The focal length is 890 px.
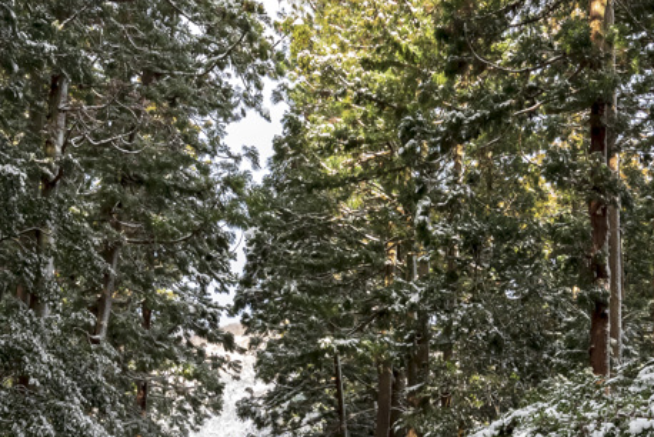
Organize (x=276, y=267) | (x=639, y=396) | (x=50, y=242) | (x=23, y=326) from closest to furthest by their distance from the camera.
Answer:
(x=639, y=396) → (x=23, y=326) → (x=50, y=242) → (x=276, y=267)

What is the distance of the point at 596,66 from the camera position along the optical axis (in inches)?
485

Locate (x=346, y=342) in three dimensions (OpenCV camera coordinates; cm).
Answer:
(41, 275, 1968)

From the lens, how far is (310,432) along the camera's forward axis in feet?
84.6

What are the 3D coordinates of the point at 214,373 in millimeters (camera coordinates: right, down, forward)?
(-3415, 4705, 26626)

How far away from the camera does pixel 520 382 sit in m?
16.8

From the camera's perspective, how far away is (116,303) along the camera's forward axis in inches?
976

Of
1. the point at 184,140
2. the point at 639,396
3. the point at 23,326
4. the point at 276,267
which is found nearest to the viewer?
the point at 639,396

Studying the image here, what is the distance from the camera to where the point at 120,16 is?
16.5 meters

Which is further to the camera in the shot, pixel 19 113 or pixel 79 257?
pixel 79 257

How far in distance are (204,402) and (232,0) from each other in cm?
1474

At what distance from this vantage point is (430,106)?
1619 cm

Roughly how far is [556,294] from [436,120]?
584 cm

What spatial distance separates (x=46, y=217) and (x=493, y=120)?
6086mm

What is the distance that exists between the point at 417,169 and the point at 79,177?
6112mm

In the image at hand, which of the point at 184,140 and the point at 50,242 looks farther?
the point at 184,140

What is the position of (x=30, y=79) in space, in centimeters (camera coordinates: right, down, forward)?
(-460, -215, 1372)

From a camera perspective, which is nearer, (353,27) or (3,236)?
(3,236)

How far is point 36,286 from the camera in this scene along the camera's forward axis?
1307 cm

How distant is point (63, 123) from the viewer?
1635cm

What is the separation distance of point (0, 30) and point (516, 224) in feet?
28.1

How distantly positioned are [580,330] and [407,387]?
4.15m

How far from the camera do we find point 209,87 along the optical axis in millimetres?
17428
